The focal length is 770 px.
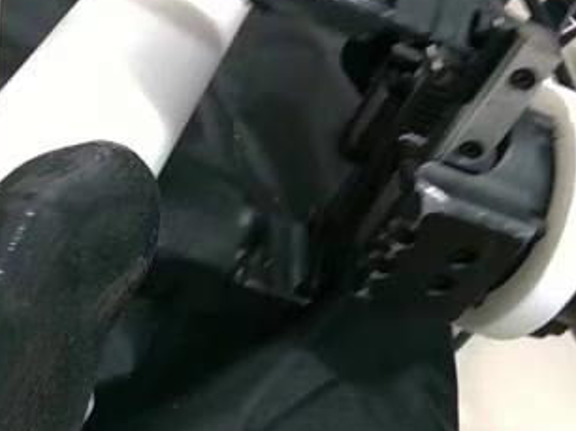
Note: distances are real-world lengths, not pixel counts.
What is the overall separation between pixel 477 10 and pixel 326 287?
0.09 meters

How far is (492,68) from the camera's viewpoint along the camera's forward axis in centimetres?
14.6

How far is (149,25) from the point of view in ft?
0.49

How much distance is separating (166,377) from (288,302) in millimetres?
37

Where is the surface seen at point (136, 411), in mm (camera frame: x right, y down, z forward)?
(-32, 42, 171)

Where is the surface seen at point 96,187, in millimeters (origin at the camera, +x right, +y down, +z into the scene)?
(-21, -3, 84)

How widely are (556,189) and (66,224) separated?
0.392 feet

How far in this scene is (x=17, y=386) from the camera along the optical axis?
6.4cm

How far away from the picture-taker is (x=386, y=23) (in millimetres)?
138

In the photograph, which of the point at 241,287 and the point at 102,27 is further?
the point at 241,287

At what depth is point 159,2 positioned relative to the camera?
0.15 m

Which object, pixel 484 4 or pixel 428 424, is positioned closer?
pixel 484 4

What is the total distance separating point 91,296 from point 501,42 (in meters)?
0.10

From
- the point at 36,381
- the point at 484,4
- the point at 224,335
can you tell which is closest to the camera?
the point at 36,381

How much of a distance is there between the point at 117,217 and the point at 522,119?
10.7 centimetres

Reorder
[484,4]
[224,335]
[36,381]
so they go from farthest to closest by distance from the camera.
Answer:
[224,335] > [484,4] > [36,381]

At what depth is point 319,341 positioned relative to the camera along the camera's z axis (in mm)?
197

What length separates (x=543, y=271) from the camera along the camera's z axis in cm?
16.6

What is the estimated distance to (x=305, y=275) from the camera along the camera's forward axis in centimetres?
20.0

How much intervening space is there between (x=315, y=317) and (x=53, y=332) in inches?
5.24

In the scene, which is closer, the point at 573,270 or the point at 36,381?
the point at 36,381

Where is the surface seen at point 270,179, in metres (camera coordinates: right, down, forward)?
(-0.005, -0.012, 0.244)

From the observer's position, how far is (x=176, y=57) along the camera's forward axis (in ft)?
0.49
